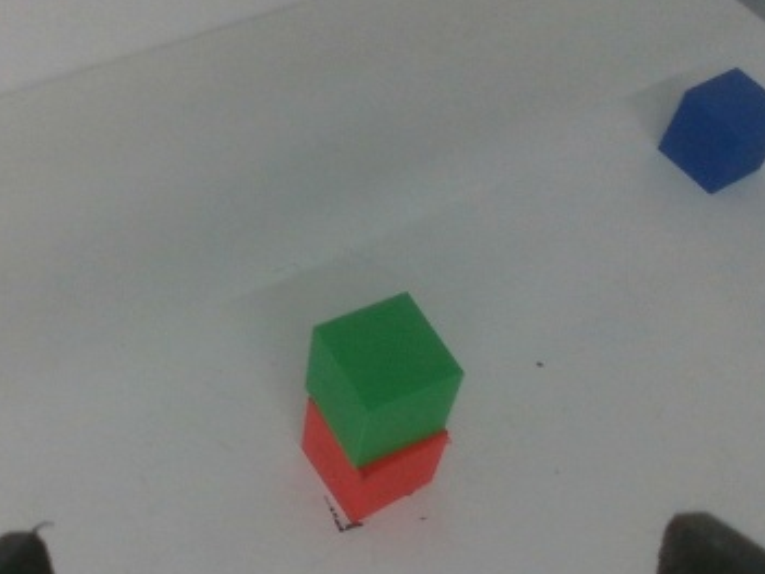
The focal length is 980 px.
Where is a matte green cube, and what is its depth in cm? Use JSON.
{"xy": [383, 377], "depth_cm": 42.1}
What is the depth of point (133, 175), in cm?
61.9
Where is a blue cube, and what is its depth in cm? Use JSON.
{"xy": [726, 127], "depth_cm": 61.3}
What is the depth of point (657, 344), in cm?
56.6
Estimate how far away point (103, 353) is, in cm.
54.1
